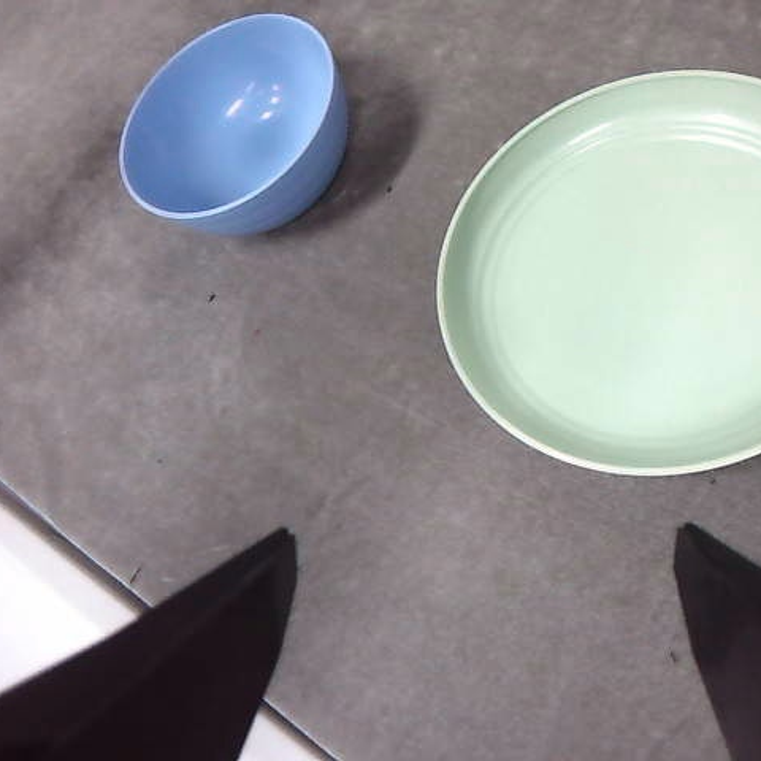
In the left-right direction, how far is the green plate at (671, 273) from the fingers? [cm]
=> right by 8.6cm
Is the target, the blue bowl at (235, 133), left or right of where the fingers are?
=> left
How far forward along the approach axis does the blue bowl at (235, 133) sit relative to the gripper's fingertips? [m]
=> about 0.364m
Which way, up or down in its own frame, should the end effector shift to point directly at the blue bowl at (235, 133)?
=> up
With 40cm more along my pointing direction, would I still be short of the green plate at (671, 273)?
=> nope
